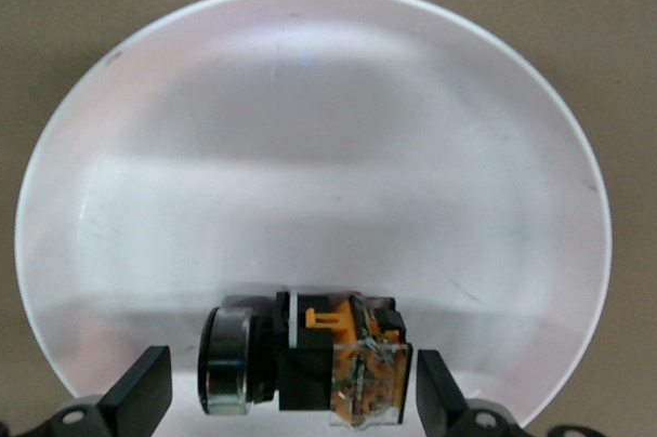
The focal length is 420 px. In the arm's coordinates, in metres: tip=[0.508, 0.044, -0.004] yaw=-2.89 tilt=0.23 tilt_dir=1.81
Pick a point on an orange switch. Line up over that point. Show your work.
Orange switch: at (301, 362)
Where the gripper would land: (297, 359)
Gap right in the image ≈ 0.004 m
Gap up in the image ≈ 0.023 m
Image right, in the arm's axes = (cos(yaw), sin(yaw)) = (cos(-2.89), sin(-2.89)) = (-0.969, -0.249)
Image up, in the arm's axes = (-sin(yaw), cos(yaw)) = (0.249, -0.969)
Move = gap right × image right + gap up × image up = 0.004 × (-0.969, -0.249) + 0.023 × (0.249, -0.969) = (0.002, -0.023) m
Target = tip + move = (0.508, 0.044) + (0.002, -0.023) = (0.510, 0.021) m
Length of the move = √(0.002² + (-0.023)²) = 0.023 m
Already lined up (within 0.02 m)? 0.023 ≥ 0.02, so no
